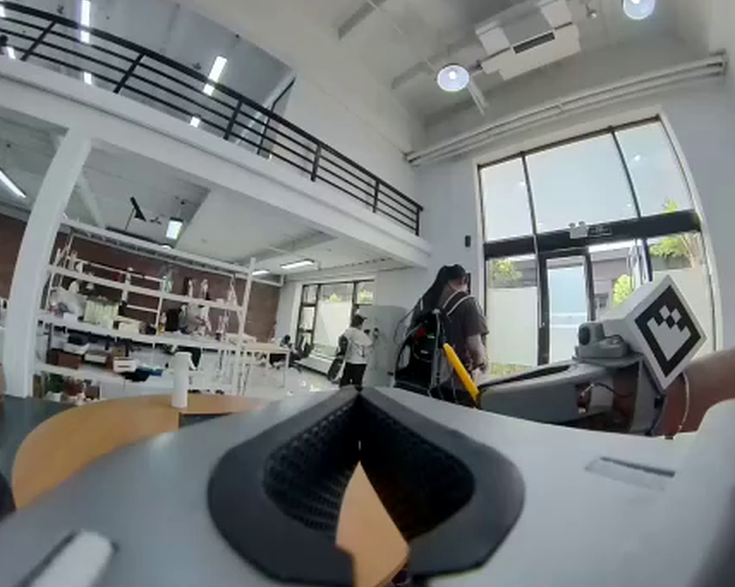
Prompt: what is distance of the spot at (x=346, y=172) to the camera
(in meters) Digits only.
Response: 3.83

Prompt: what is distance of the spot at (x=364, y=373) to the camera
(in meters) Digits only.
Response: 4.99

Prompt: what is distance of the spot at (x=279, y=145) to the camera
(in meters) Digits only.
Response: 2.94

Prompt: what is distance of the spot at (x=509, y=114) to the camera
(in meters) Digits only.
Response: 3.71

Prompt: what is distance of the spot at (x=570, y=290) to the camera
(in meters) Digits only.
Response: 3.48

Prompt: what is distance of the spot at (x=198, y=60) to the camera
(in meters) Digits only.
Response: 3.23

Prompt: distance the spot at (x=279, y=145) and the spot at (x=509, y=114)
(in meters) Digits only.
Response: 4.04

